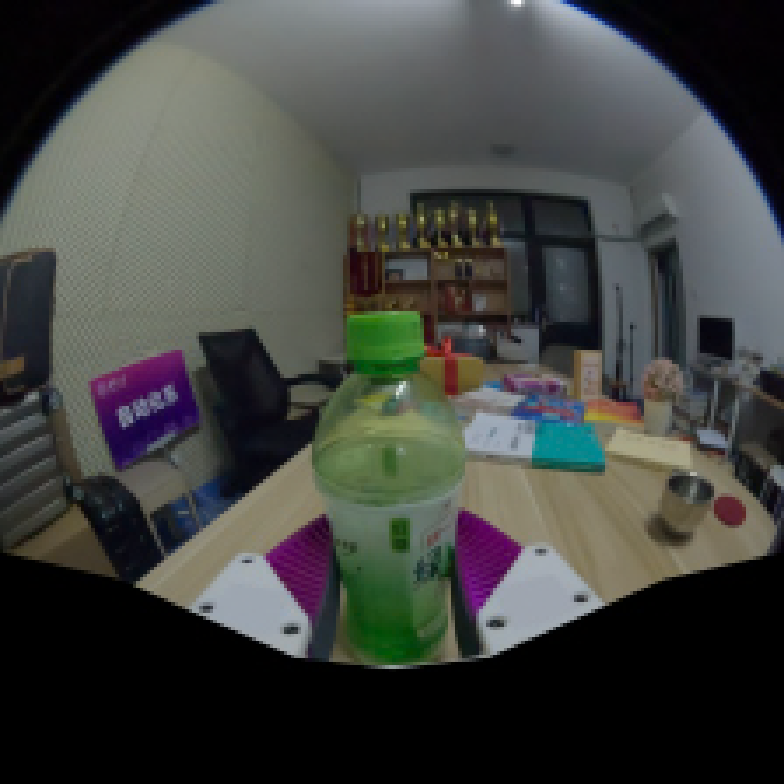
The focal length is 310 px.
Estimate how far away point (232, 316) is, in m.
1.669
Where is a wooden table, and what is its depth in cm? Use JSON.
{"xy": [561, 533], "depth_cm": 26.3}
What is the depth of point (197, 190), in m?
1.134
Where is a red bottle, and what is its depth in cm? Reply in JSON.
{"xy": [449, 369], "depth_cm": 84.1}
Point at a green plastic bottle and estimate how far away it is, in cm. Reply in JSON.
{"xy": [386, 491], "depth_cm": 9.1}
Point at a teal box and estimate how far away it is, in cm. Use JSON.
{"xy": [568, 446], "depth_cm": 45.3}
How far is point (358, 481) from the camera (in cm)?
9.4
